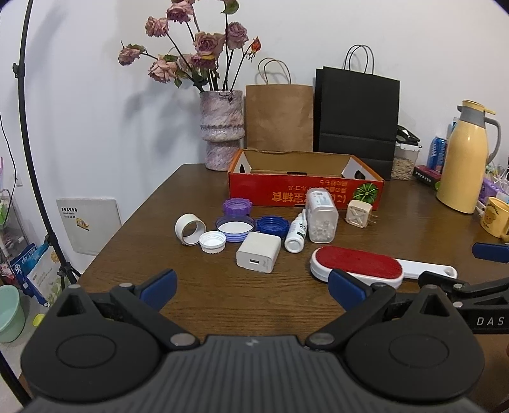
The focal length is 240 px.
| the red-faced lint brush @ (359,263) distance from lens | 28.1 centimeters |
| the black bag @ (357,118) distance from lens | 60.4 centimeters |
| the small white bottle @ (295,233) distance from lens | 34.7 centimeters |
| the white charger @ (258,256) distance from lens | 30.5 centimeters |
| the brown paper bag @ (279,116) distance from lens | 66.0 centimeters |
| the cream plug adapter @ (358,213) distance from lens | 40.8 centimeters |
